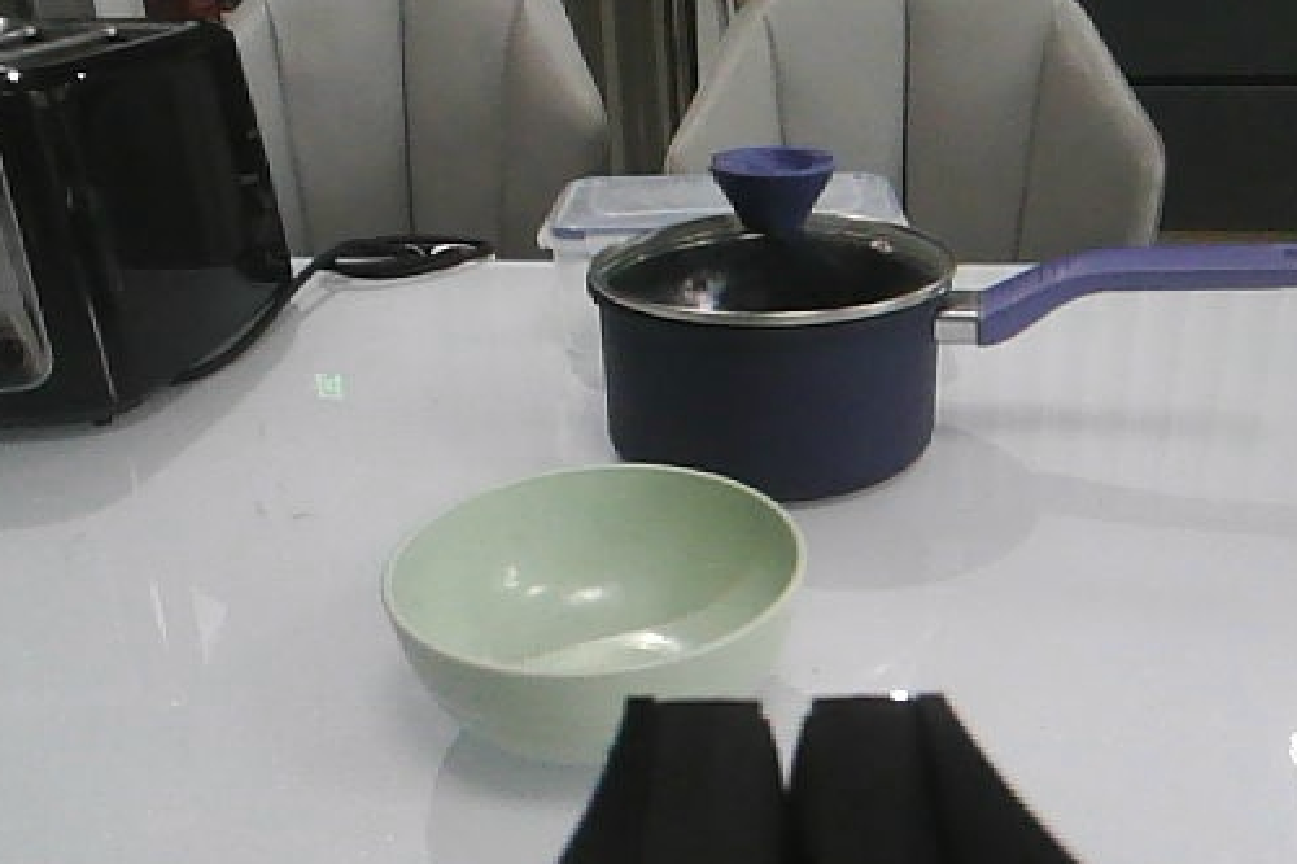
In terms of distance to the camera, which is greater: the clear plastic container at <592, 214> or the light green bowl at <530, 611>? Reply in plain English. My answer is the clear plastic container.
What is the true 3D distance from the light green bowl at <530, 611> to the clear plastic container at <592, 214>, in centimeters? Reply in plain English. I get 31.4 cm.
